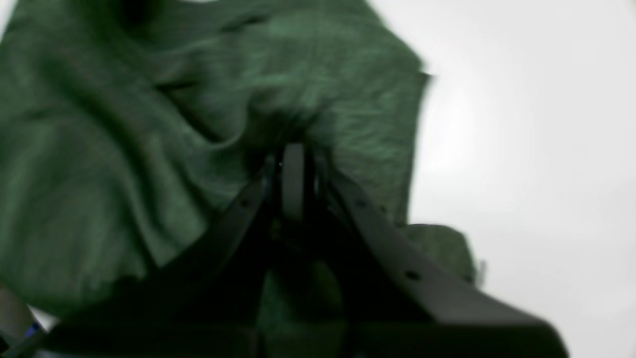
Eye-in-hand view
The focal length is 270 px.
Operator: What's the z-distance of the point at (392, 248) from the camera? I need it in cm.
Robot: About 6.6 cm from the camera.
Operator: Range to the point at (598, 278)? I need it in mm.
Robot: The point at (598, 278) sits about 125 mm away.
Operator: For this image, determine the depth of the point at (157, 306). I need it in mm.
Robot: I'd estimate 48 mm.
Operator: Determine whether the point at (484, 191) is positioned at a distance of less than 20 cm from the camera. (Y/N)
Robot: Y
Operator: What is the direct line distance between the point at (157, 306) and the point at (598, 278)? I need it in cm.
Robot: approx 18.0 cm
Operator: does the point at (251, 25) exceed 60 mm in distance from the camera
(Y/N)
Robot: Y
